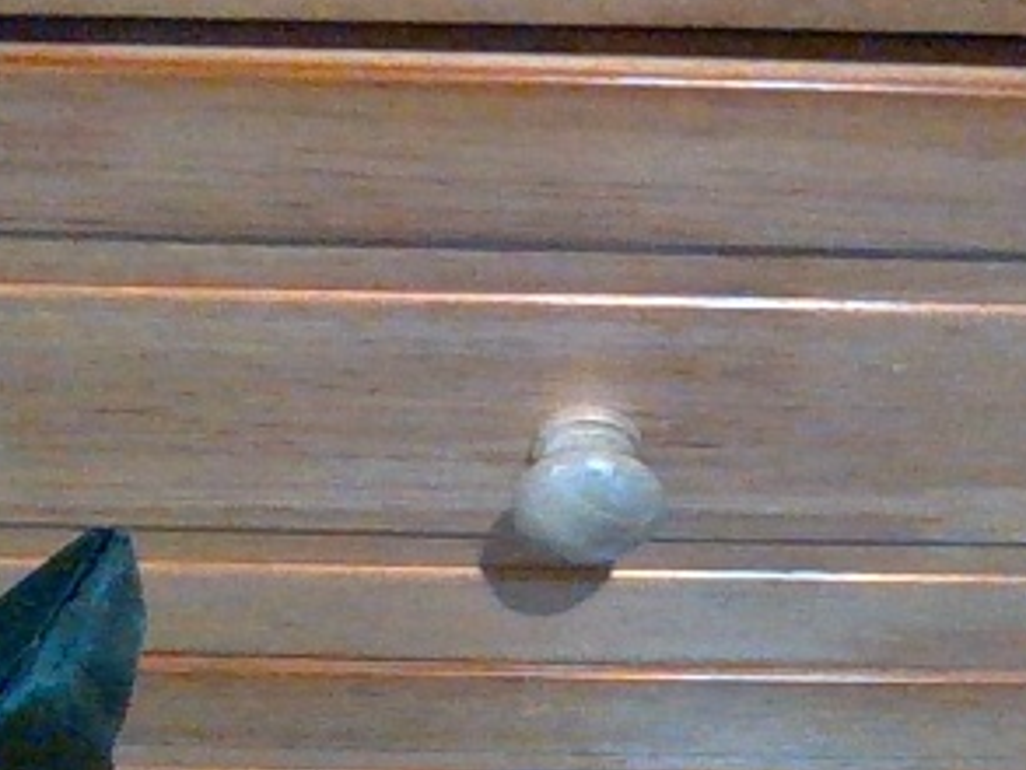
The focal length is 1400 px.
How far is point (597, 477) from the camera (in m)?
0.227
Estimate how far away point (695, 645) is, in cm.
27.9
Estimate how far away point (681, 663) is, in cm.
28.3
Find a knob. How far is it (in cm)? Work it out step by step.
Pixel: (590, 484)
Opposite edges: (547, 421), (613, 561)
Span in the image = √((613 − 547)² + (561 − 421)²) = 155 px
Real span ≈ 2.6 cm
Depth = focal length × real span / span in the image = 1400 × 2.6 / 155 = 23.5 cm
